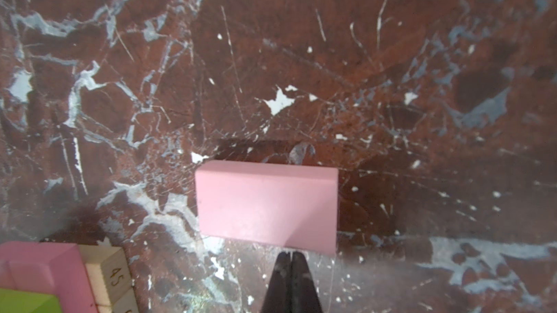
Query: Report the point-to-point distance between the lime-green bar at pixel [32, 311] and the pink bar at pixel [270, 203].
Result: 11.8 cm
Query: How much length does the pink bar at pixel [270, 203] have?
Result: 6.0 cm
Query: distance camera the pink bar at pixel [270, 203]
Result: 9.4 cm
